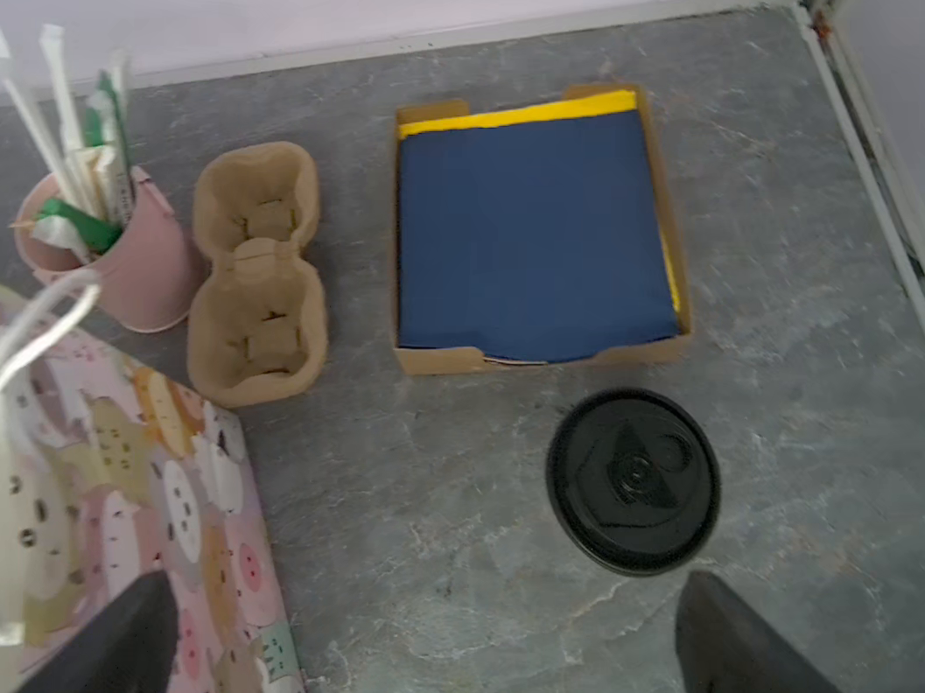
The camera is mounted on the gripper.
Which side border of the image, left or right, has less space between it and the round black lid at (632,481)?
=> Right.
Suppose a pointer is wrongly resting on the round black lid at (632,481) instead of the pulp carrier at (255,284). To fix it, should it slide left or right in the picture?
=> Left.
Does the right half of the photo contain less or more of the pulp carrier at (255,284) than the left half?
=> Less.
